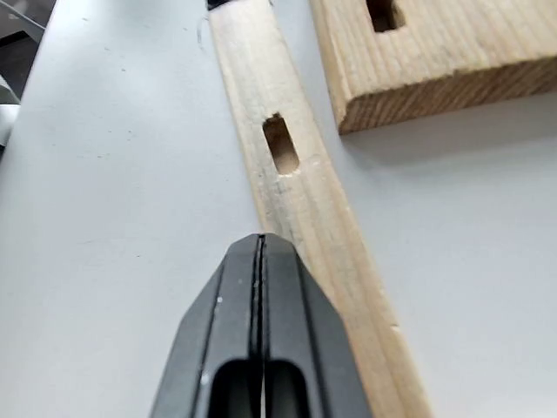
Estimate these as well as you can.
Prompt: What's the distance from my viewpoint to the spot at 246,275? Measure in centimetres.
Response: The depth is 6.9 cm.

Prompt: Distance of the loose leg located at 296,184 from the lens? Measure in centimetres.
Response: I'd estimate 10.7 cm.

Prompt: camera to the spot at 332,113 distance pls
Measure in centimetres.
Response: 12.8 cm.

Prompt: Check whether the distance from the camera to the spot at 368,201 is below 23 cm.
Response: Yes.

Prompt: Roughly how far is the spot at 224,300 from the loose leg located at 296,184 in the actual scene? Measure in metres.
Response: Best guess: 0.060 m.

